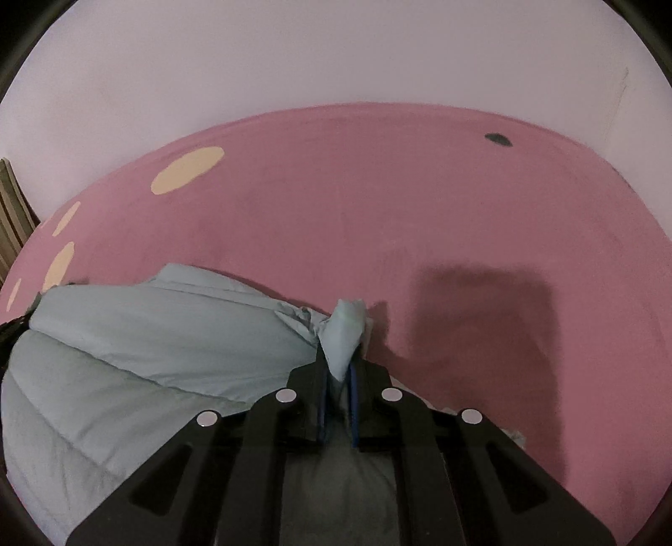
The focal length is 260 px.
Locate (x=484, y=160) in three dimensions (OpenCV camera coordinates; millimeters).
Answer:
(135, -113, 195)

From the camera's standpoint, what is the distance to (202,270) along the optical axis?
147 mm

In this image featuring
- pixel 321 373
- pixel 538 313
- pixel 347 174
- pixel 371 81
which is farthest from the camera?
pixel 371 81

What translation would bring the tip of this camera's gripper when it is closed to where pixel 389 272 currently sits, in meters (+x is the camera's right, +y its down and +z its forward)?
(0.025, -0.042, 0.004)

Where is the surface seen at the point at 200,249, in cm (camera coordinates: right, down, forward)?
(-9.9, -2.3, 16.5)

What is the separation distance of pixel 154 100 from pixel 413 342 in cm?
52.4

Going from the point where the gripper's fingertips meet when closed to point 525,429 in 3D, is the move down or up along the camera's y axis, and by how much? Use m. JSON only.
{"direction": "down", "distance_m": 0.029}

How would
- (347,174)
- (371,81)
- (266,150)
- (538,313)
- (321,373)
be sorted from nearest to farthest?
(321,373), (538,313), (347,174), (266,150), (371,81)

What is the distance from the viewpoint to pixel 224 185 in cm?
20.9

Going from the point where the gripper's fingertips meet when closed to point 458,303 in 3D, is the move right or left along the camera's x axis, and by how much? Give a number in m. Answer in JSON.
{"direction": "right", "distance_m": 0.057}

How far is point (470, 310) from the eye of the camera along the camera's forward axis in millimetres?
116

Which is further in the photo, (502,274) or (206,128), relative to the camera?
(206,128)

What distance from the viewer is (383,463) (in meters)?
0.076

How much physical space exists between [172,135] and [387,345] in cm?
49.6

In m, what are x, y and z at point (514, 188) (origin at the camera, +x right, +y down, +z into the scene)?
(0.144, -0.077, 0.168)

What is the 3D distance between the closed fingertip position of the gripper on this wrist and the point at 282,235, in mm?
81

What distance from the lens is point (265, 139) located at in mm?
259

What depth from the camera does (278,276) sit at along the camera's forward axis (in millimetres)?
140

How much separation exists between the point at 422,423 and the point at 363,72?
410 mm

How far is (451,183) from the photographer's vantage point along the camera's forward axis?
6.87 inches

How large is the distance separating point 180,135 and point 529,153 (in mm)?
533

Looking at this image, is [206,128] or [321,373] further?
[206,128]

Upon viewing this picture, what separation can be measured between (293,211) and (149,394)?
146mm

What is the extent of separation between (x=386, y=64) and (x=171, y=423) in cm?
44.6

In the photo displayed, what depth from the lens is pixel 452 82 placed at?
0.917ft

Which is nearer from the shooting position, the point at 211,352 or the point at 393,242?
the point at 211,352

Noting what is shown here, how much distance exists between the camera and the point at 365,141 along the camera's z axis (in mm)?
225
